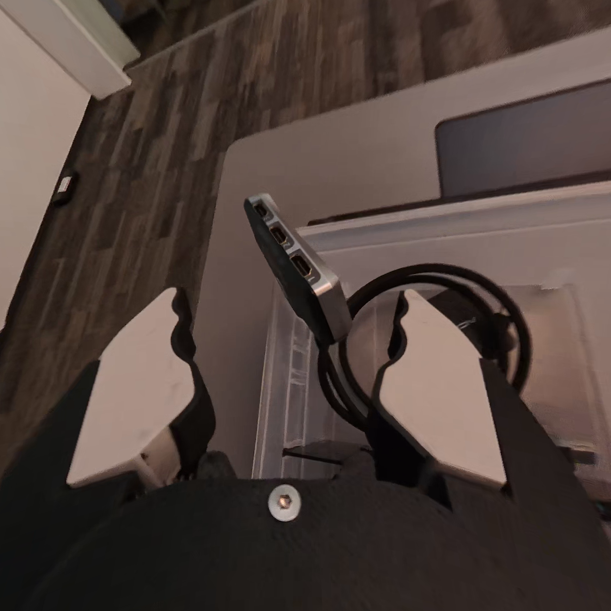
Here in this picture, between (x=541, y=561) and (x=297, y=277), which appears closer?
(x=541, y=561)

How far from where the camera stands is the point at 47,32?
1943 millimetres

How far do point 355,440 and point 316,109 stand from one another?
1606 millimetres

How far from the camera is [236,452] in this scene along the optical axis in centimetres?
26.8

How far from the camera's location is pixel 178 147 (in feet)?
5.728

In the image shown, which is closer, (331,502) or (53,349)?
(331,502)

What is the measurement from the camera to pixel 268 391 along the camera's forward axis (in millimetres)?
170

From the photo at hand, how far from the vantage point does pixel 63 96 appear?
216.3cm

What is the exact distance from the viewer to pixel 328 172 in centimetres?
33.3

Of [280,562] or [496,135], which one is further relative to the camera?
[496,135]

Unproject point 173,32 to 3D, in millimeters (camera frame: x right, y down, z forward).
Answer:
(-1108, -2285, 2308)

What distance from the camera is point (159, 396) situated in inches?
2.84

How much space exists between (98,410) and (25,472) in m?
0.016

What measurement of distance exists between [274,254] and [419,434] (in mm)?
106

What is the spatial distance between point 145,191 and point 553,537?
211.7 cm

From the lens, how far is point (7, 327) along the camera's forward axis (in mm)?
1797

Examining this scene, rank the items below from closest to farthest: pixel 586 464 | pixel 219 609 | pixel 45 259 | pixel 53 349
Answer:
pixel 219 609
pixel 586 464
pixel 53 349
pixel 45 259

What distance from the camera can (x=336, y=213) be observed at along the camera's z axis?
1.023 feet

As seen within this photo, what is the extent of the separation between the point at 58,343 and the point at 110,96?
2.181 meters

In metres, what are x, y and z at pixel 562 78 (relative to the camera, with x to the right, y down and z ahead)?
(0.237, -0.211, 0.274)

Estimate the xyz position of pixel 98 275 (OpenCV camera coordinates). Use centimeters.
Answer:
(-123.8, -18.2, 163.4)

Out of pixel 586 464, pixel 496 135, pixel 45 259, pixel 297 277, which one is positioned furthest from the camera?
pixel 45 259

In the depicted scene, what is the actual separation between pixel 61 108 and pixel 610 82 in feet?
10.494
